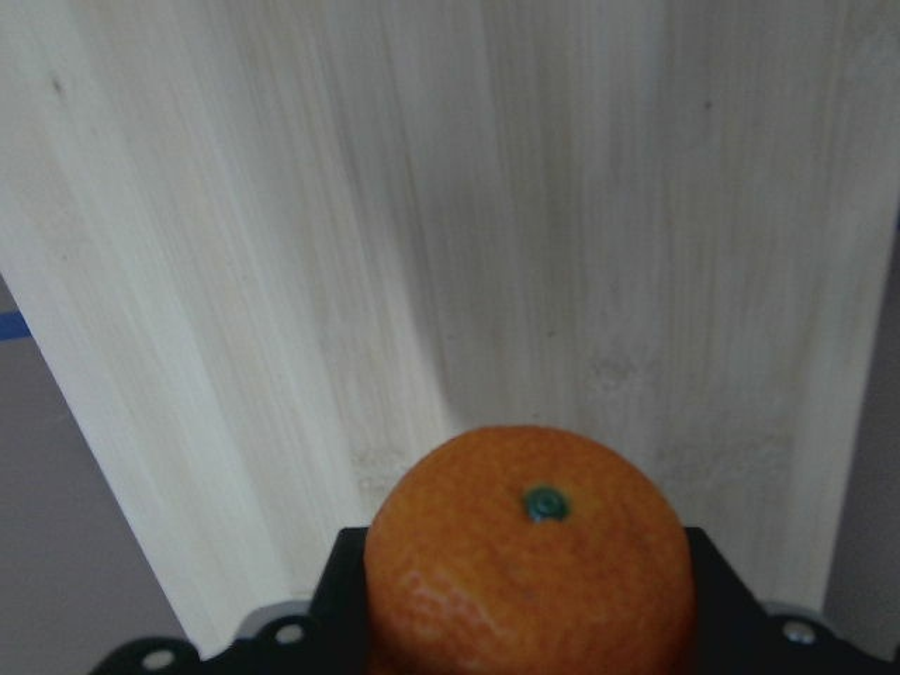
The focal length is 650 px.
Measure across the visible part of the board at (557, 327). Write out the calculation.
Actual span ≈ 24.6 cm
Endpoints: (30, 327), (875, 327)
Span in the image = 875 - 30 = 845 px
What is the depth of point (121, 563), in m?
0.270
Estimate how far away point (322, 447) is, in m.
0.213
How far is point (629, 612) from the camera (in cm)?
11.3
